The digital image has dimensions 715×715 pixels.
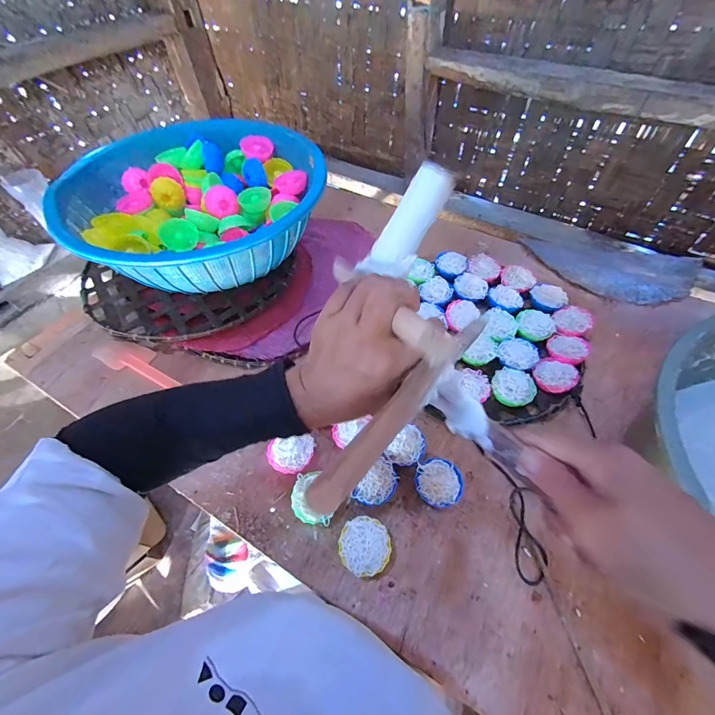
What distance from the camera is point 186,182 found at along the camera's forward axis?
0.670m

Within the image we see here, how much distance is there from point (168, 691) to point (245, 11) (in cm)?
119.6

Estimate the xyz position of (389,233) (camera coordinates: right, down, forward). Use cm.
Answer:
(2.8, -10.7, 30.3)

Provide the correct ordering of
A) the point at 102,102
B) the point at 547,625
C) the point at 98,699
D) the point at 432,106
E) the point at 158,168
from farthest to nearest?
the point at 102,102, the point at 432,106, the point at 158,168, the point at 547,625, the point at 98,699

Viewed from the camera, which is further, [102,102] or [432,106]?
[102,102]

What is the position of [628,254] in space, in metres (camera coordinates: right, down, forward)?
(0.560, -0.213, 0.722)

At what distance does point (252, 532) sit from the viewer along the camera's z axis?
17.34 inches

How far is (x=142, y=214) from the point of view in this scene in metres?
0.643

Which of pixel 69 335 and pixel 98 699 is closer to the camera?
pixel 98 699

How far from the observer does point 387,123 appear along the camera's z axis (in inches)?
34.79

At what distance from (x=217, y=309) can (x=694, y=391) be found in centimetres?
74.1

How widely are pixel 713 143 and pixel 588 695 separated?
82.8cm

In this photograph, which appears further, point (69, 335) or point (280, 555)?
point (69, 335)

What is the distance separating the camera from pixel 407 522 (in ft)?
1.483

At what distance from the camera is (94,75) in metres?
0.821

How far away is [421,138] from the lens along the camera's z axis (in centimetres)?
76.9

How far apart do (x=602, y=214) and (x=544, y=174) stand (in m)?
0.152

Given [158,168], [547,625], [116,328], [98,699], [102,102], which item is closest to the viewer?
[98,699]

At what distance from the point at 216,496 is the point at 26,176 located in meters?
0.866

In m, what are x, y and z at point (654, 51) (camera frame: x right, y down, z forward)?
(0.492, -0.508, 0.578)

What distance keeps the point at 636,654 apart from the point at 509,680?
14.5 centimetres

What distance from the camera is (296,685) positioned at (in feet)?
0.756

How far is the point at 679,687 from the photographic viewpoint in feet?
1.181
